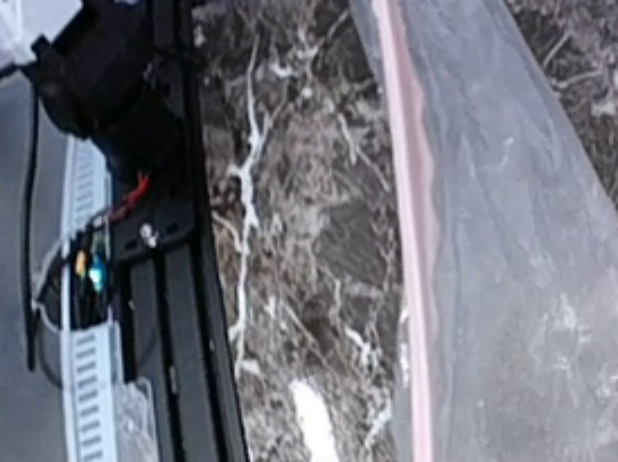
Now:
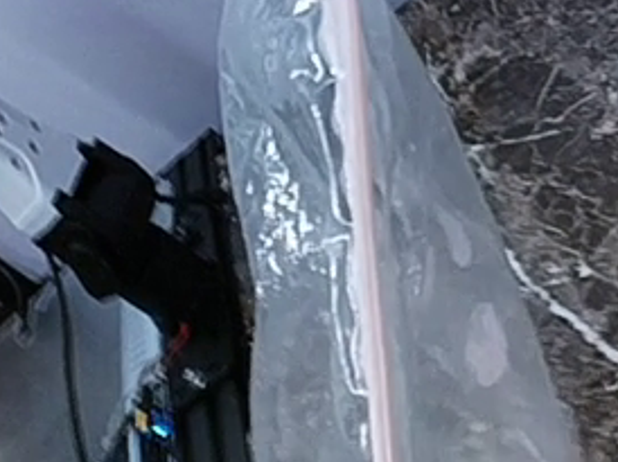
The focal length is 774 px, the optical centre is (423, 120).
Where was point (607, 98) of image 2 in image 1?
[612, 80]
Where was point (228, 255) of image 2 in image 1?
[197, 117]
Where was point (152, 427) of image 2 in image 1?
[88, 271]
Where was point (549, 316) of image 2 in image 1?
hidden
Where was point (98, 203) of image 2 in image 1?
[100, 44]
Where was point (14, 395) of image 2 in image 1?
out of view
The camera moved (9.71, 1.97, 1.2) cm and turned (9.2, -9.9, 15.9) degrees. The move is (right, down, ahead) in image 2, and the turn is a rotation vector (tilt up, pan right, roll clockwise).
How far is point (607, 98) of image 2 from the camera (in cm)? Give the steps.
Match in image 1: (612, 80)
Lens distortion: small
With the camera's turn undone = (612, 80) rotated by (-9.2, 9.9, -15.9) degrees = (758, 132)
Parallax in x = 758 - 607 = 151 px
Pixels from centre = 758 - 423 = 335 px
Depth = (focal length * move right - pixels from centre * move ahead) / parallax = (774 * 9.71 - 335 * 1.2) / 151 = (7515.54 - 402) / 151 = 7113.54 / 151 = 47.1 cm
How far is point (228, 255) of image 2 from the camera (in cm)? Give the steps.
Match in image 1: (197, 117)
Lens distortion: small
With the camera's turn undone = (197, 117) rotated by (-9.2, 9.9, -15.9) degrees = (357, 282)
Parallax in x = 357 - 228 = 129 px
Pixels from centre = 357 - 423 = -66 px
Depth = (focal length * move right - pixels from centre * move ahead) / parallax = (774 * 9.71 - (-66) * 1.2) / 129 = (7515.54 - (-79.2)) / 129 = 7594.74 / 129 = 58.9 cm
